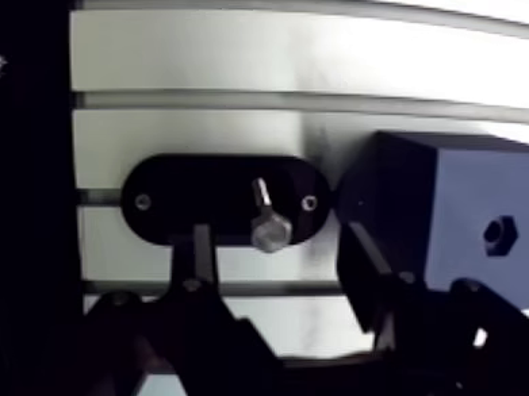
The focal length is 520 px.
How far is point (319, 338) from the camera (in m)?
0.281
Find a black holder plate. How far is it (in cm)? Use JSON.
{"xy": [195, 187], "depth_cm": 25.0}
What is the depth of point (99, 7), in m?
0.250
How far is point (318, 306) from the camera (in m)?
0.276
